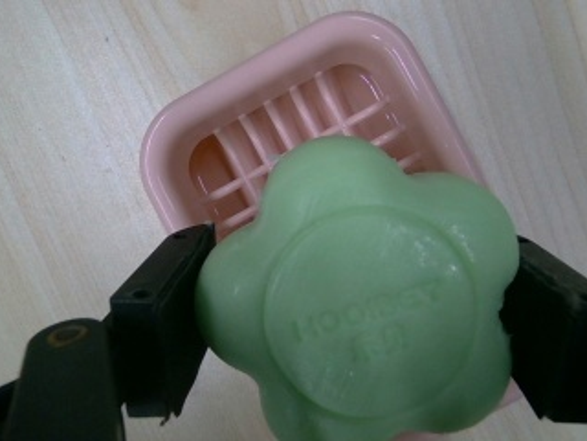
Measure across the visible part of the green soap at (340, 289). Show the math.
Physical span ≈ 5.8 cm
Edge pixels: (199, 289), (503, 289)
Apparent span = 503 − 199 = 304 px
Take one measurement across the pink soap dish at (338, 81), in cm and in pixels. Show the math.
Physical span ≈ 8.2 cm
Edge pixels: (142, 155), (435, 91)
Apparent span = √((435 − 142)² + (155 − 91)²) = 300 px
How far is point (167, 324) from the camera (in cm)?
6.8
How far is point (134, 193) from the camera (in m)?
0.14
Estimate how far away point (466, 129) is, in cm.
13.9
